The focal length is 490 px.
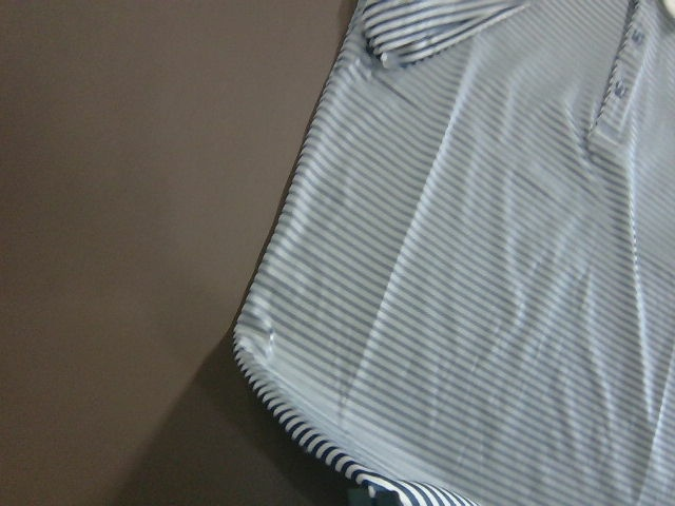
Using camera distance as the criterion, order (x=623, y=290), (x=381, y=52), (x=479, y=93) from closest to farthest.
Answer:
(x=381, y=52)
(x=479, y=93)
(x=623, y=290)

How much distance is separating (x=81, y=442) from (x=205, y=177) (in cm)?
15.7

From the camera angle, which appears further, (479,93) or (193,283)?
(479,93)

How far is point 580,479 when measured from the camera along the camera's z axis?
0.36 m

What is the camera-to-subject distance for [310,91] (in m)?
0.32

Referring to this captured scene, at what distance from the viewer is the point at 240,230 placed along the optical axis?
0.29 metres

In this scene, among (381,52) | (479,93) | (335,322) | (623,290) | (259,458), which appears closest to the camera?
(259,458)

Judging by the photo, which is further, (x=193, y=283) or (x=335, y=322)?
(x=335, y=322)

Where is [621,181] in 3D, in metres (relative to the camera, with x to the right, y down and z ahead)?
(0.237, -0.062, 0.409)

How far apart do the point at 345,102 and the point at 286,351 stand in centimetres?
16.7

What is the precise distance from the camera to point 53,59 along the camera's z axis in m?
0.27

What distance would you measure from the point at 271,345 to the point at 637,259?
0.32m

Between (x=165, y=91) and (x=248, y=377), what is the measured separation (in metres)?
0.17

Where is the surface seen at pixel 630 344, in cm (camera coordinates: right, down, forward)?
(23.6, 7.1, 39.5)

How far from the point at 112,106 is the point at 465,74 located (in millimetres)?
245

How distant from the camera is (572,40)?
16.09 inches

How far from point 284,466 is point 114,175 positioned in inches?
7.52

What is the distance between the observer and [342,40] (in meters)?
0.33

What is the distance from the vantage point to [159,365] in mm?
270

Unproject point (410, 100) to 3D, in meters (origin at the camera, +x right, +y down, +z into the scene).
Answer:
(0.052, -0.110, 0.348)

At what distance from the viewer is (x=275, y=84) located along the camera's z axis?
31.0 cm

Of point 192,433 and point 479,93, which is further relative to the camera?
point 479,93

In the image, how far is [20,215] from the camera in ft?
0.83
